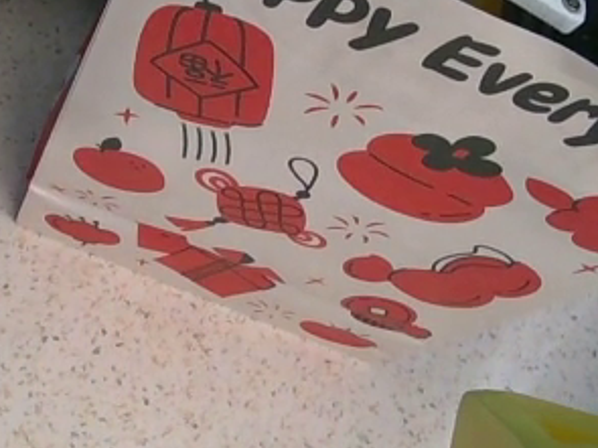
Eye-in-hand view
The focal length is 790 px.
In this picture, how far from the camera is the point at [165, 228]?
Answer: about 34.4cm
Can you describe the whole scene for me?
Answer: A white paper package printed with red lanterns, fruit, knots and firework-like bursts, along with bold black lettering, rests on a pale speckled countertop. A yellow-green object pokes in at the lower right corner. Part of a white object and some dark shapes are visible at the upper right.
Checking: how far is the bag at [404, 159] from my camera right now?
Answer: about 25.3cm
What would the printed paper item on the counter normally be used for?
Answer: It looks like a paper bag or box, which would normally be used for holding or carrying things such as gifts.
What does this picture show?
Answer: A white paper bag or box with red and black festive drawings lies on a speckled light surface.
